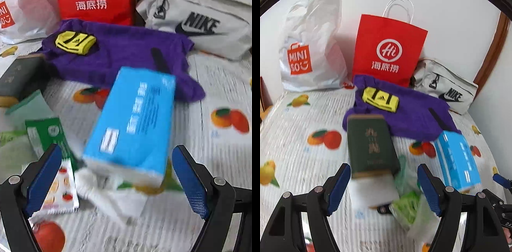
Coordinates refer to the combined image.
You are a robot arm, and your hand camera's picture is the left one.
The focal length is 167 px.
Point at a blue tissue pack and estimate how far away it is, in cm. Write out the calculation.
Position in the image: (132, 121)
Endpoints: (98, 118), (170, 132)
Size in pixels = √((170 − 98)² + (132 − 118)²) = 73 px
Real size ≈ 8.5 cm
Depth = focal length × real size / size in pixels = 167 × 8.5 / 73 = 19.4 cm
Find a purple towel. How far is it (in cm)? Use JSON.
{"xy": [121, 59], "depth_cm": 36.4}
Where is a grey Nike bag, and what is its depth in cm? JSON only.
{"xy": [200, 18], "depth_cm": 33.9}
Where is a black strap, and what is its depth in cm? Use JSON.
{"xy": [161, 60], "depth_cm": 35.3}
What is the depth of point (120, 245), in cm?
13.7
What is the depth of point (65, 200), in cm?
15.6
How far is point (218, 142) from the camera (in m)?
0.218
